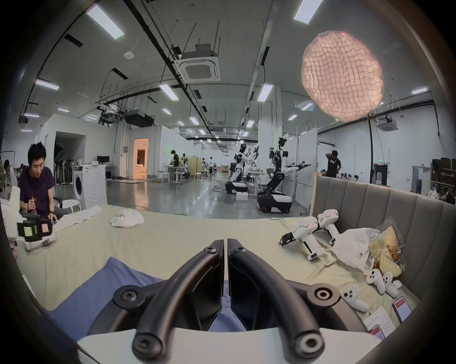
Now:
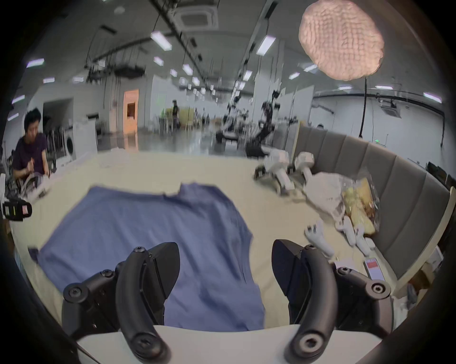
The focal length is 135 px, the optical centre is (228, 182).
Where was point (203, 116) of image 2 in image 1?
[210, 165]
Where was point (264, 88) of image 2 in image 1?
[268, 135]
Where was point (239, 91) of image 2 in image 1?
[243, 139]
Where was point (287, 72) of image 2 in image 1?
[286, 114]
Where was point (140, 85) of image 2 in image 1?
[149, 134]
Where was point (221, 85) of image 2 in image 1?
[225, 134]
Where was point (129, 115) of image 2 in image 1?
[139, 162]
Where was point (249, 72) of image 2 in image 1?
[252, 120]
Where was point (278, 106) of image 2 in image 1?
[286, 154]
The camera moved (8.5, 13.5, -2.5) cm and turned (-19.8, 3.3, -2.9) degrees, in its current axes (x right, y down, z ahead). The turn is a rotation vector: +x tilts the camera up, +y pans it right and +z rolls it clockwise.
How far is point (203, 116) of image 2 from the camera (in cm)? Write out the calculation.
Match in image 1: (210, 165)
Lens distortion: too large to triangulate
Depth by eye ≈ 649.4 cm
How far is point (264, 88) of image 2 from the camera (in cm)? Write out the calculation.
Match in image 1: (268, 135)
Lens distortion: too large to triangulate
Depth by eye ≈ 477.0 cm
